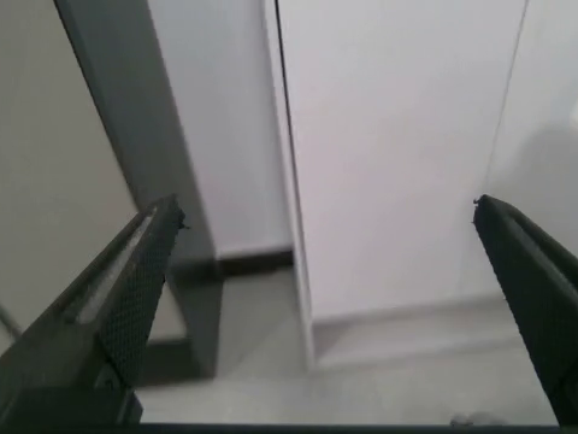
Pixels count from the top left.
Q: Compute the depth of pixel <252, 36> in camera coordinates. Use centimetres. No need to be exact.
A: About 59 centimetres.
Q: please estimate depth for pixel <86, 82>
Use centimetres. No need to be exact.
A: About 38 centimetres.
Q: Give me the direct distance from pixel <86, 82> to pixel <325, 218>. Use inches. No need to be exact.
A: About 12 inches.
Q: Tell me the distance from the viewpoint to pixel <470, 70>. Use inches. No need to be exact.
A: About 16 inches.
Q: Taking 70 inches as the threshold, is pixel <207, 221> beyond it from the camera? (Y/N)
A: N.
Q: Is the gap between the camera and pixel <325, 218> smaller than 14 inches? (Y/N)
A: N.
